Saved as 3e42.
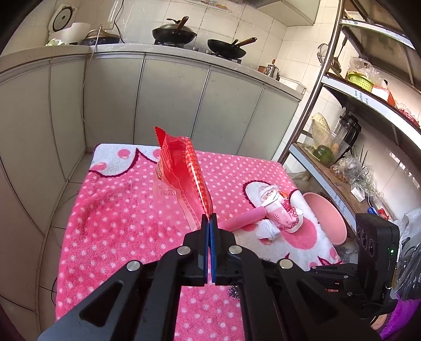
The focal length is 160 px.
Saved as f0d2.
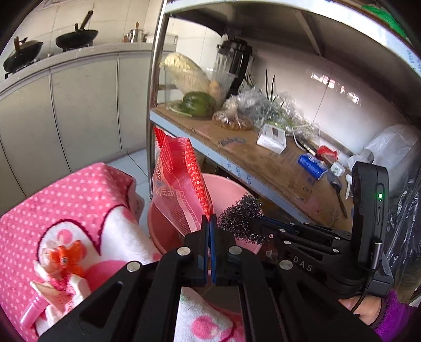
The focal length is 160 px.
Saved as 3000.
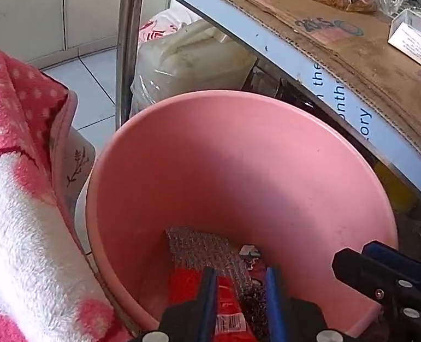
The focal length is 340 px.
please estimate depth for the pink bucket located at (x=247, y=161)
It's 13.3 in away.
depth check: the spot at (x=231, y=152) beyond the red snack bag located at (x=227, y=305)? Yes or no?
yes
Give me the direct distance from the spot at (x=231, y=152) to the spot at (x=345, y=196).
It's about 4.6 in.
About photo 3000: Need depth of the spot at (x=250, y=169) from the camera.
Roughly 13.5 in.
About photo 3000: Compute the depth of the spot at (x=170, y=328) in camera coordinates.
Looks like 3.4 in.
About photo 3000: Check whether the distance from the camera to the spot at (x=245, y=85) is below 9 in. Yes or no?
no
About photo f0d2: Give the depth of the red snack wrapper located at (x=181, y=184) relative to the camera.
Roughly 5.9 in.
